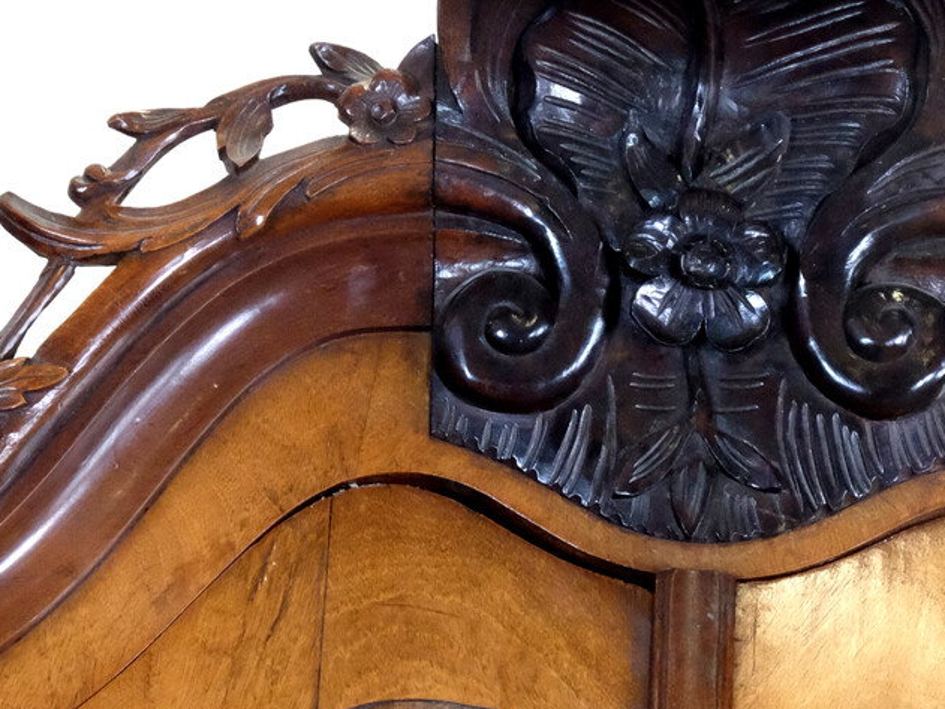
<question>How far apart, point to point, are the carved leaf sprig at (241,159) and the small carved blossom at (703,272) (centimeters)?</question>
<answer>My estimate is 21.2 centimeters.</answer>
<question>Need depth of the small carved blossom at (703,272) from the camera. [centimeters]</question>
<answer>Maybe 142.3 centimeters.</answer>
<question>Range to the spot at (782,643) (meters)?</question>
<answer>1.447 meters, roughly.</answer>
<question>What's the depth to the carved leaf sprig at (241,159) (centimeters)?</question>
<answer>Looks like 143.4 centimeters.</answer>
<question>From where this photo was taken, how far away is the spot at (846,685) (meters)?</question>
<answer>The spot at (846,685) sits about 1.445 meters away.</answer>
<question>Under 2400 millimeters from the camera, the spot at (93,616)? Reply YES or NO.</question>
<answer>YES</answer>
